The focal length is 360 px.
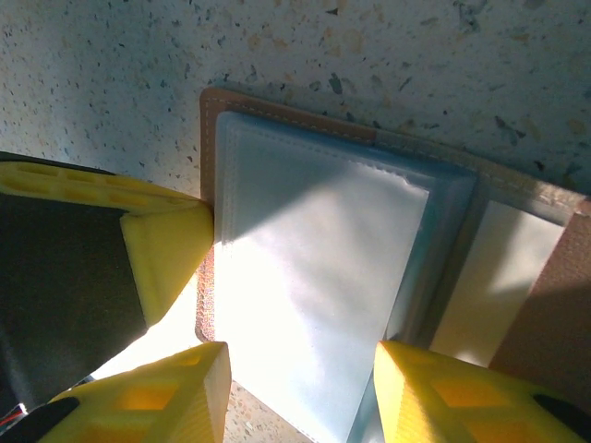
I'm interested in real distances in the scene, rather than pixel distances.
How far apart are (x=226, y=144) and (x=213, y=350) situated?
0.179 ft

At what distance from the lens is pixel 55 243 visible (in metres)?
0.081

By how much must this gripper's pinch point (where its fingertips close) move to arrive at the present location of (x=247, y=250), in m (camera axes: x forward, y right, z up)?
(0.016, -0.016, 0.027)

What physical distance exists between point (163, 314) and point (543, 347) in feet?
0.310

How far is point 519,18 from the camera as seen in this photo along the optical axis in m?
0.066

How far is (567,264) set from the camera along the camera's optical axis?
0.068 metres

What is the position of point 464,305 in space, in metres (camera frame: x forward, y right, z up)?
(0.083, 0.039, -0.019)

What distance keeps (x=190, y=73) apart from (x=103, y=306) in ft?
0.247

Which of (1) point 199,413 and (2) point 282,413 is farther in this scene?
(2) point 282,413

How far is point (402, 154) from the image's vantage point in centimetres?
8.6

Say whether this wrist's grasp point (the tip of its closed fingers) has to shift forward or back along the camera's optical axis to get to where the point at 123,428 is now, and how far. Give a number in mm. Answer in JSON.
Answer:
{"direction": "back", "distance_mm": 35}

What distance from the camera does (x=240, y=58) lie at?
0.337 feet

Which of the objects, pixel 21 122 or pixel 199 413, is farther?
pixel 21 122

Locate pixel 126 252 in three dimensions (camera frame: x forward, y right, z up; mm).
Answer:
(91, -43, -7)

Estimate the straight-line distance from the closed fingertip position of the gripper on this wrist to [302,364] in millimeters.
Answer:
19

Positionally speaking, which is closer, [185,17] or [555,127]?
[555,127]

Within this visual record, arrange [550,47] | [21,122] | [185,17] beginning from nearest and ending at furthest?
[550,47] → [185,17] → [21,122]

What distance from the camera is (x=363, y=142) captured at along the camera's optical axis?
0.090 metres

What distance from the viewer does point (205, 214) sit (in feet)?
0.387

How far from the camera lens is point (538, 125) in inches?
2.73

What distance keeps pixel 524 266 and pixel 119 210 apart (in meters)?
0.093

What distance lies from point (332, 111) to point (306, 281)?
0.045 metres

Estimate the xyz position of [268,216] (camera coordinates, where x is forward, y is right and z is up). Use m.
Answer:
(0.099, -0.008, 0.002)

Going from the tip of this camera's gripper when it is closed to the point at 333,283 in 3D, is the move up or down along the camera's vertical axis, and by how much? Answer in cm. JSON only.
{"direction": "up", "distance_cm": 2.0}

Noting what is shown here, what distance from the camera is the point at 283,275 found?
0.103 meters

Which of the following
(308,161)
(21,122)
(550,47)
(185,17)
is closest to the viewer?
(550,47)
